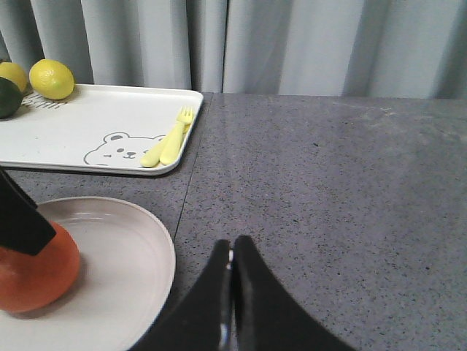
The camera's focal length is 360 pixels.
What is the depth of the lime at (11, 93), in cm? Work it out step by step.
Actual size ≈ 5.1 cm
Opposite edges: (11, 81), (11, 115)
Size in pixels = 115 − 81 = 34 px
Depth = focal length × actual size ÷ size in pixels = 360 × 5.1 ÷ 34 = 54.0 cm
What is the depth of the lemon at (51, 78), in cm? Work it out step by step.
Actual size ≈ 6.5 cm
Opposite edges: (51, 60), (51, 99)
Size in pixels = 99 − 60 = 39 px
Depth = focal length × actual size ÷ size in pixels = 360 × 6.5 ÷ 39 = 60.0 cm
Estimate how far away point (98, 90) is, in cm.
66.6
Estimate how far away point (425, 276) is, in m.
0.32
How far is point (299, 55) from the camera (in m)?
0.67
